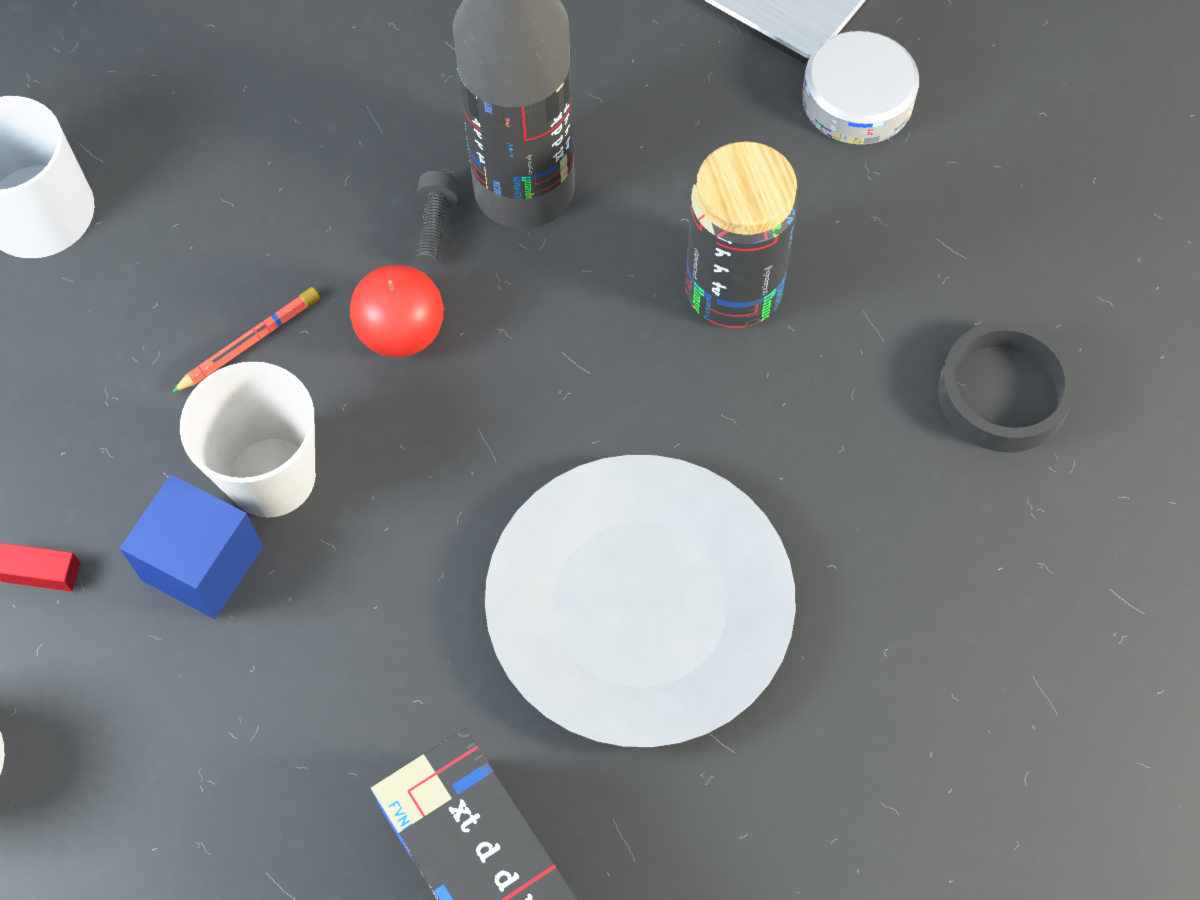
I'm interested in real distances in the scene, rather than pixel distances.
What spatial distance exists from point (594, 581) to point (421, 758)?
0.614ft

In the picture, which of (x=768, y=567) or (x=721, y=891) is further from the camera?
(x=768, y=567)

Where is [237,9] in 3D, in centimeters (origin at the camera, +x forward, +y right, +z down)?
(138.1, -28.7, -34.8)

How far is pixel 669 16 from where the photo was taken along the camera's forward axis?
4.512ft

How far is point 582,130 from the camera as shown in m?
1.330

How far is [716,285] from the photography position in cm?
120.4

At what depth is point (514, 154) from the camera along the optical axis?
1207 millimetres

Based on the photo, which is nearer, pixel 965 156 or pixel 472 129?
pixel 472 129

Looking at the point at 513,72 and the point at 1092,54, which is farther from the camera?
the point at 1092,54

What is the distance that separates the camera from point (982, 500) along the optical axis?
119.8 cm

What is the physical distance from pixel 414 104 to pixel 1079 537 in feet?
1.937

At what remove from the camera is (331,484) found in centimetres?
120.7

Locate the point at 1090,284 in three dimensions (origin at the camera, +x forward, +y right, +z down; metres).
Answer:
(1.270, 0.357, -0.120)

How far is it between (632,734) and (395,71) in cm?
56.2

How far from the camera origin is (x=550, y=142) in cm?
120.7

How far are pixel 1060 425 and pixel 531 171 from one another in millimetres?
409

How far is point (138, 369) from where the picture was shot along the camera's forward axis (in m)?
1.246

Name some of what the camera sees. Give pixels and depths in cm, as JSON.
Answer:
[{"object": "pencil", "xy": [249, 338], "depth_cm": 124.4}, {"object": "plate", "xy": [640, 600], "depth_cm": 116.5}]
